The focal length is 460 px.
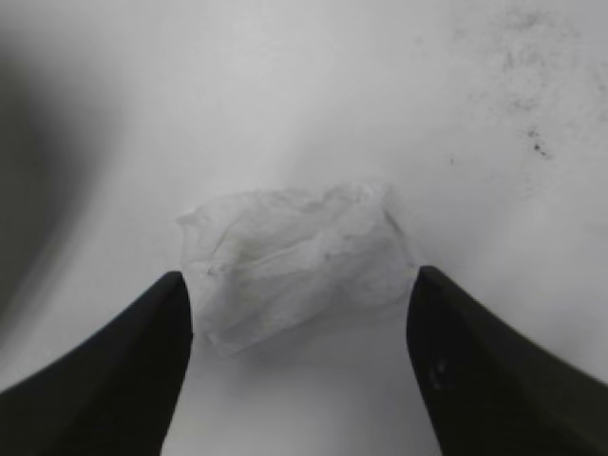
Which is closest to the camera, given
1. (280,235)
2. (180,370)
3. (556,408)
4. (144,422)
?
(556,408)

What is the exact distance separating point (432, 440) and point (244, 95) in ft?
0.45

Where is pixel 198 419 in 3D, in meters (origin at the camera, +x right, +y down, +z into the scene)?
(-0.039, 0.076, 0.171)

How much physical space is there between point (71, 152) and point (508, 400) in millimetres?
150

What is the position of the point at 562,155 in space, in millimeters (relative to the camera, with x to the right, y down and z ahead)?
(85, -18, 156)

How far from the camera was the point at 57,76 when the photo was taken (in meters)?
0.16

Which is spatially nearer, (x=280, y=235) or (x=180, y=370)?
(x=180, y=370)

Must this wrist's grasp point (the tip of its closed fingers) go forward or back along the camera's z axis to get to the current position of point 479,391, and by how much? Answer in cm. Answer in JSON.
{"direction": "back", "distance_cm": 4.0}

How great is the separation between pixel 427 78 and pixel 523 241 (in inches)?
2.50

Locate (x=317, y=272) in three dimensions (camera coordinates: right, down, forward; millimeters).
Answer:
(4, 19, 148)

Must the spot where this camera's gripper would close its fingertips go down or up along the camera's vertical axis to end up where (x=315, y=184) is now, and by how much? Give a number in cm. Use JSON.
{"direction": "up", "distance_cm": 3.4}

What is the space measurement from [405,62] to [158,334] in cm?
11.3

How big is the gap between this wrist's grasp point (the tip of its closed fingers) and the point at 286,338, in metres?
0.05

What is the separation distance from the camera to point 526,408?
6.5 cm

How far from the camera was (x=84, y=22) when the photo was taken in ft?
0.51

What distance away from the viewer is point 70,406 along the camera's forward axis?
0.217 ft

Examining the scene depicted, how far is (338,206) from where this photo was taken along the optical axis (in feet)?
0.49

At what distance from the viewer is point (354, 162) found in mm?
156

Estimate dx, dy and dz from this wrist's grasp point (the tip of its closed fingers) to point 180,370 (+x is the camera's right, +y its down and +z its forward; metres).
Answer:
(-0.029, 0.013, -0.008)

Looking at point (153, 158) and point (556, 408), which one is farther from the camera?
point (153, 158)

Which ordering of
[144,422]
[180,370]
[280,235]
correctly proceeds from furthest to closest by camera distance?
[280,235] → [180,370] → [144,422]

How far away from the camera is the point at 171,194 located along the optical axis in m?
0.16

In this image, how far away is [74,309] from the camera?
0.550ft

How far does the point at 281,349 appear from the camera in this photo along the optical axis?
6.51 inches

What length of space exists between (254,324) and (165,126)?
0.07m

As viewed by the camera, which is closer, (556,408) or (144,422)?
(556,408)

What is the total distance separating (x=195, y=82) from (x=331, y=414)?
0.13m
